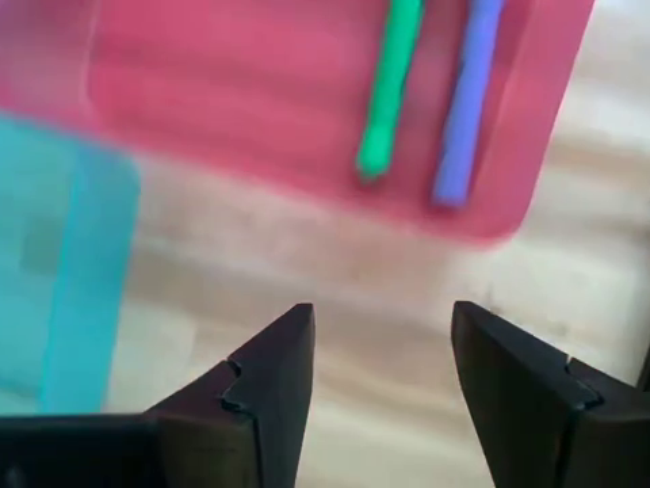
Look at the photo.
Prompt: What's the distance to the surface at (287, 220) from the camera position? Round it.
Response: 10 inches

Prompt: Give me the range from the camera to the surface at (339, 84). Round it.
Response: 10 inches

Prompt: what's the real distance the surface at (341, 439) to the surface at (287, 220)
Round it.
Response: 5 inches

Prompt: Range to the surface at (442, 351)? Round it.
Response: 10 inches

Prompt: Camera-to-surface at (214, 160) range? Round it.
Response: 10 inches

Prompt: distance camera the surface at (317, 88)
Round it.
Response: 10 inches

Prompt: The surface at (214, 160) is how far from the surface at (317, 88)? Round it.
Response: 3 inches

